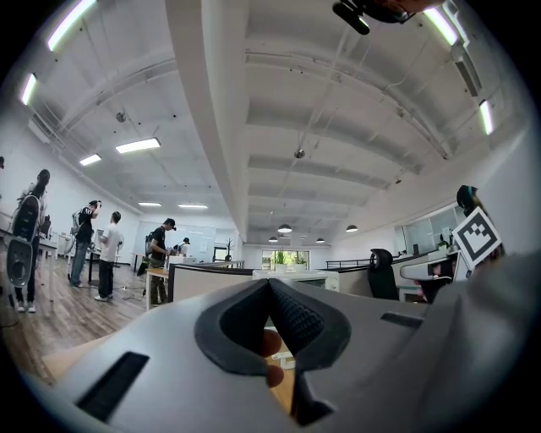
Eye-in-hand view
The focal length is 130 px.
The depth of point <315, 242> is 6398 mm.
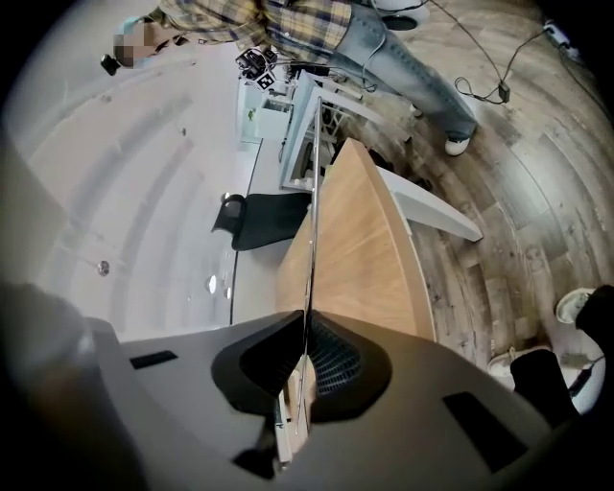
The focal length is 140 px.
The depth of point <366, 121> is 1225 mm.
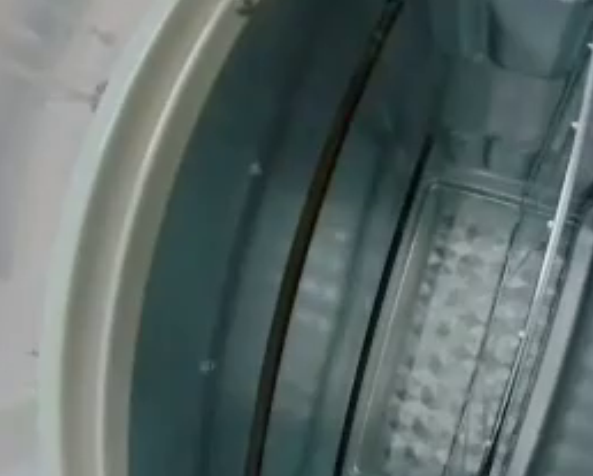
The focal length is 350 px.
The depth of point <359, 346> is 247 mm.
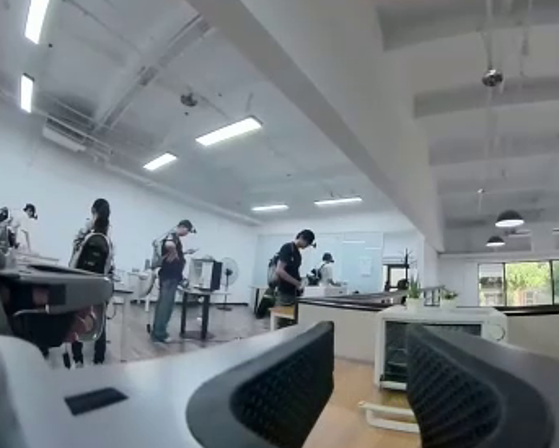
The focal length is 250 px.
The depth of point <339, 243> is 6122 mm.
